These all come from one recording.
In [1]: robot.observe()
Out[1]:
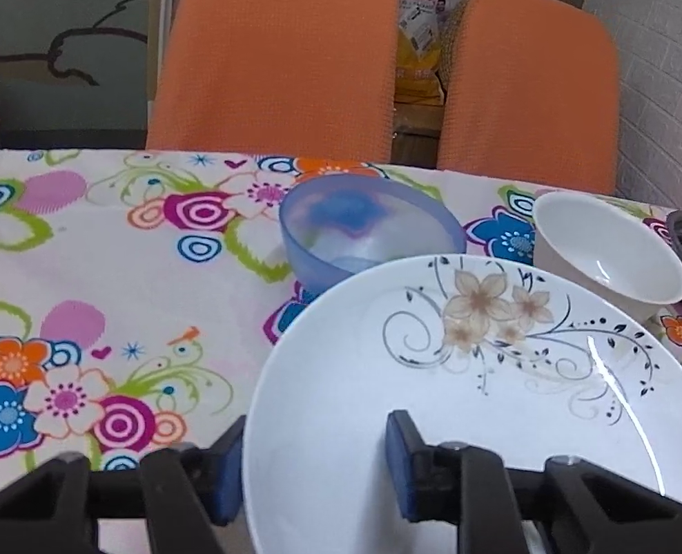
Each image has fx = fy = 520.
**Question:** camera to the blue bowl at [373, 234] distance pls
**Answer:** Depth: 313 mm.

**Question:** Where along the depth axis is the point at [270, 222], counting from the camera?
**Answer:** Depth: 334 mm.

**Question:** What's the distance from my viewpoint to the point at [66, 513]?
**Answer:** The point at [66, 513] sits about 70 mm away.

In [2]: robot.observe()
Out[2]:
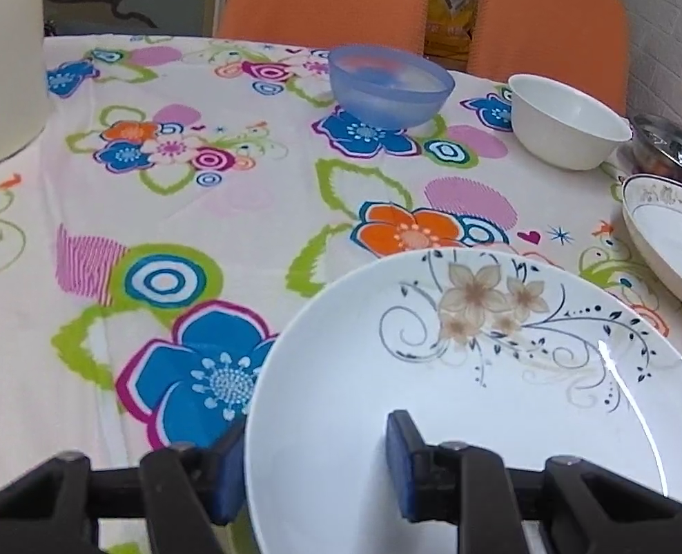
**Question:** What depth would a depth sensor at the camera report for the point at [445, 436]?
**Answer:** I'd say 169 mm.

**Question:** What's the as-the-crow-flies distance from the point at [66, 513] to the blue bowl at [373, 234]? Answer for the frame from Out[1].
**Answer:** Estimated: 260 mm.

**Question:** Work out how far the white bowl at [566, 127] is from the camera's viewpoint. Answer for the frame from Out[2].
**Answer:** Depth: 359 mm.

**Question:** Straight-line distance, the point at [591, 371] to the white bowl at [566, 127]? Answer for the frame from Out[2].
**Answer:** Approximately 241 mm.

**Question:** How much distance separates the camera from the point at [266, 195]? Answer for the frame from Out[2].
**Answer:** 300 mm from the camera.

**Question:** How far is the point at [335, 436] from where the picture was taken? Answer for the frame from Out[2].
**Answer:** It's 152 mm away.

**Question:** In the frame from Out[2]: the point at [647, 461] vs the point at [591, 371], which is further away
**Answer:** That's the point at [591, 371].

